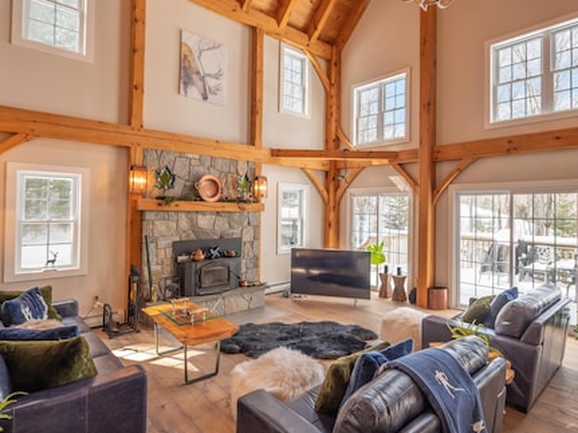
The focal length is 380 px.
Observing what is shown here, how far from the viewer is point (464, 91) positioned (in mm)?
6037

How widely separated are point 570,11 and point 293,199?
5539 millimetres

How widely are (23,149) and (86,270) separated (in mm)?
1718

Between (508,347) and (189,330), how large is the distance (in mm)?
2898

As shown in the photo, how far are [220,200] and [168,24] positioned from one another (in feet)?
9.48

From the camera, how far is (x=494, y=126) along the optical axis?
18.5 ft

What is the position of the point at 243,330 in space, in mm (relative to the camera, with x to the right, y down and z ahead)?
(-583, 1532, 5335)

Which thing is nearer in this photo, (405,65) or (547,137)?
(547,137)

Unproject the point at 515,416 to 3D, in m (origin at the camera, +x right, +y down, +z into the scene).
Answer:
(1.87, 1.64, 3.01)

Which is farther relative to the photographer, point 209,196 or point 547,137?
point 209,196

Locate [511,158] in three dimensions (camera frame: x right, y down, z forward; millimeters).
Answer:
(3438, -889, 5515)

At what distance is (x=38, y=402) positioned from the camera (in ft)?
7.63

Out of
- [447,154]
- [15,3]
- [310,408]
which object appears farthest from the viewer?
[447,154]

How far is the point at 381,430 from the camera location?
5.14 feet

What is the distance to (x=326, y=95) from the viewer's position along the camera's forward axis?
27.2ft

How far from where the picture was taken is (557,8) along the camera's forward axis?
4.97m

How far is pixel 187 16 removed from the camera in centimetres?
636

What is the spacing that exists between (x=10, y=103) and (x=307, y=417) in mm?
5139

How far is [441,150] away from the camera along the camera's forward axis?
6297 millimetres

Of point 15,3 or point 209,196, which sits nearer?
point 15,3

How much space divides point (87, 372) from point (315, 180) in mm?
6083

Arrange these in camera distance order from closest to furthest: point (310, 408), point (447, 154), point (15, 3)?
point (310, 408) < point (15, 3) < point (447, 154)

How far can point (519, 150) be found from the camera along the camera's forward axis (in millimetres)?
5311
